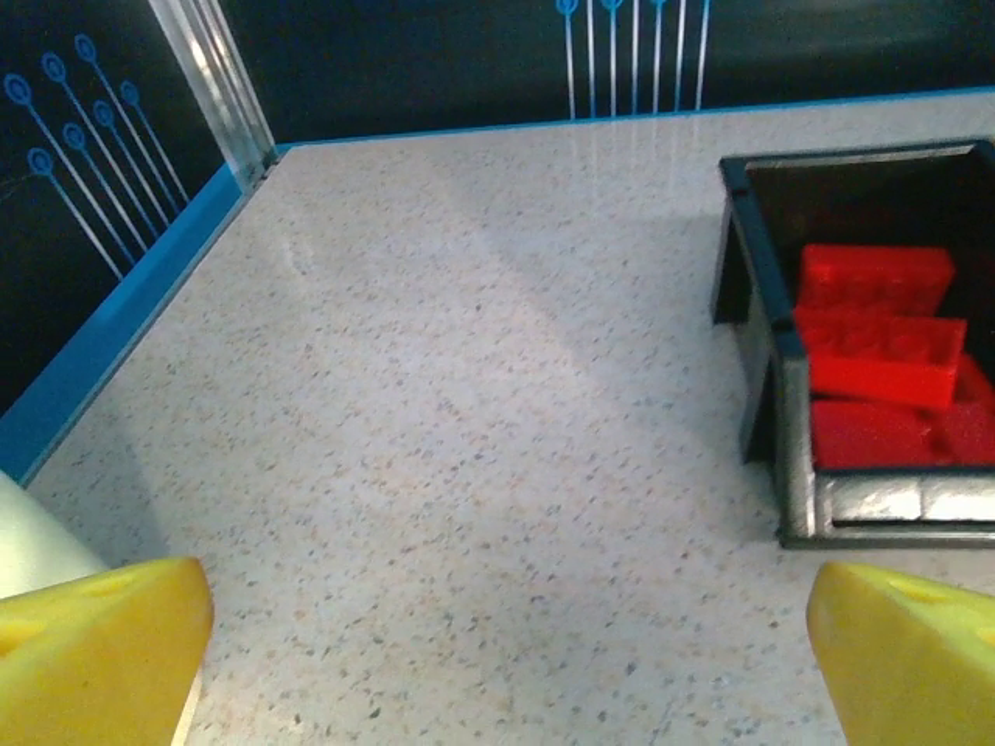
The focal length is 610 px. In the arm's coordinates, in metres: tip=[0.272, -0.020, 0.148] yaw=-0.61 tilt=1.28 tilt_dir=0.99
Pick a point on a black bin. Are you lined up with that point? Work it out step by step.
Black bin: at (761, 375)
Spot straight below the gripper: below the image
Error right in the image ≈ 0.089 m
Error up in the image ≈ 0.126 m
Image right, in the arm's axes = (cos(yaw), sin(yaw)) = (cos(-0.61), sin(-0.61)) = (0.820, -0.573)
Image up, in the arm's axes = (-sin(yaw), cos(yaw)) = (0.573, 0.820)
Move = error right · image right + error up · image up = 0.089 · (0.820, -0.573) + 0.126 · (0.573, 0.820) = (0.145, 0.052) m
Target = tip + move = (0.272, -0.020) + (0.145, 0.052) = (0.417, 0.032) m
Length of the move = √(0.145² + 0.052²) = 0.154 m
Lined up (within 0.02 m)? 0.154 ≥ 0.02, so no
